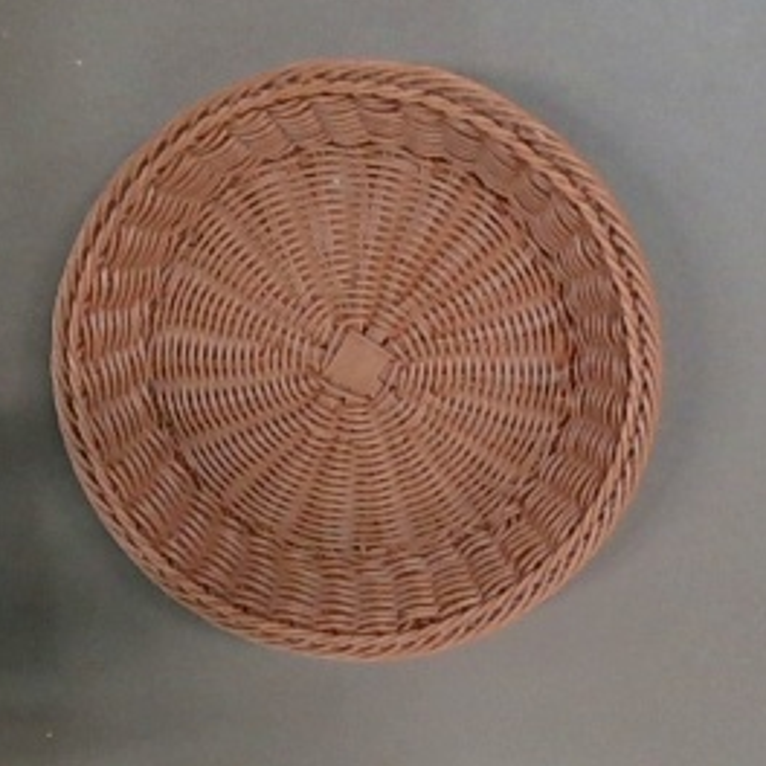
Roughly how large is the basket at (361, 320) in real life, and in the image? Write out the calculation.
True span ≈ 29.0 cm
Edge pixels: (53, 359), (660, 359)
Apparent span = 660 - 53 = 607 px
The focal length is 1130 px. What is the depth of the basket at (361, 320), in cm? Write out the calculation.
Depth = focal length * true span / apparent span = 1130 * 29.0 / 607 = 54.0 cm
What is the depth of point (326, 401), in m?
0.585
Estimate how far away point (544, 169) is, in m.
0.505
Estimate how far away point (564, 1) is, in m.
0.542
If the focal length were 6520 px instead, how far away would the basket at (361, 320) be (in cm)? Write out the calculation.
Depth = focal length * true span / apparent span = 6520 * 29.0 / 607 = 311.5 cm
